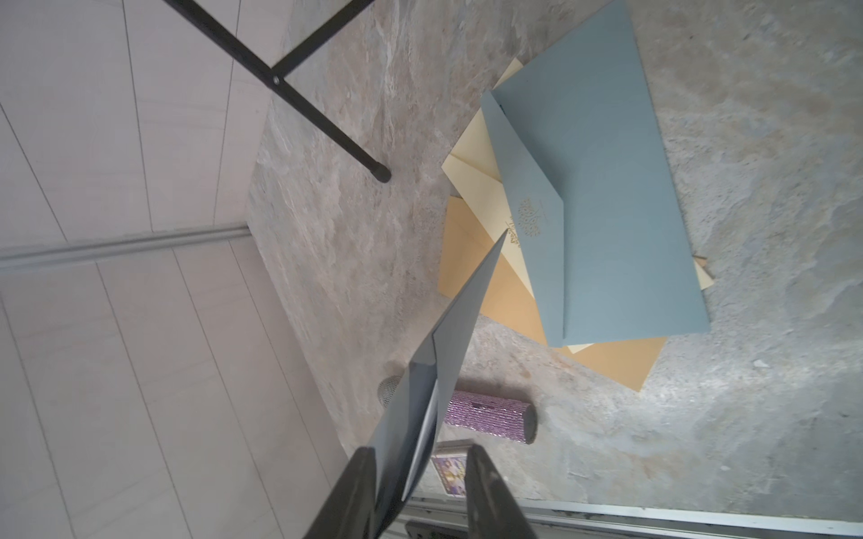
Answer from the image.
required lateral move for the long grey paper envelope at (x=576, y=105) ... Right.
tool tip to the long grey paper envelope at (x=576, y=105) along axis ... 20.4 cm.
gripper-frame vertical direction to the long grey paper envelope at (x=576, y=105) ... Up.
